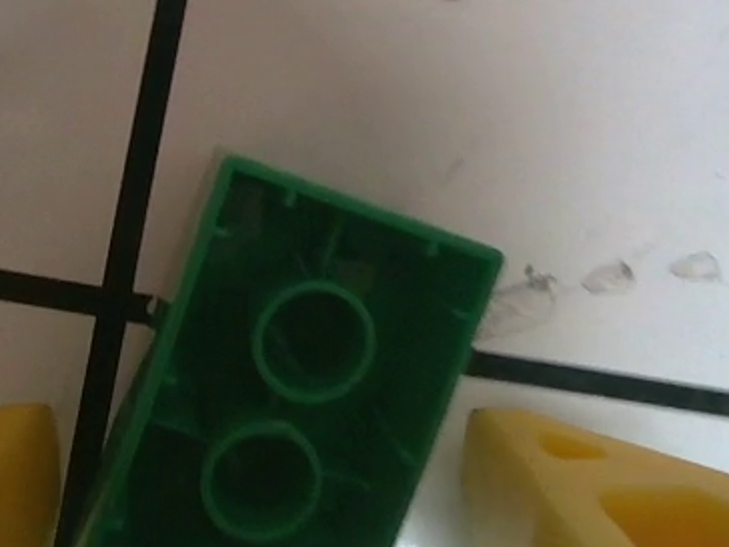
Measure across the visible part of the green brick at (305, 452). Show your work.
Real size: about 3.2 cm
Opposite edges: (136, 385), (411, 494)
Size in the image = sqrt((411 - 136)^2 + (494 - 385)^2) = 296 px
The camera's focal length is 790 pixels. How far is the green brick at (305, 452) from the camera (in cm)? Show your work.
Distance from the camera = focal length * real size / size in the image = 790 * 3.2 / 296 = 8.5 cm
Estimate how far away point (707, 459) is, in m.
0.11
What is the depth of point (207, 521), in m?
0.09
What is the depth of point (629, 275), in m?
0.11
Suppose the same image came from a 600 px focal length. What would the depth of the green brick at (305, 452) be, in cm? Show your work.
Distance from the camera = focal length * real size / size in the image = 600 * 3.2 / 296 = 6.5 cm
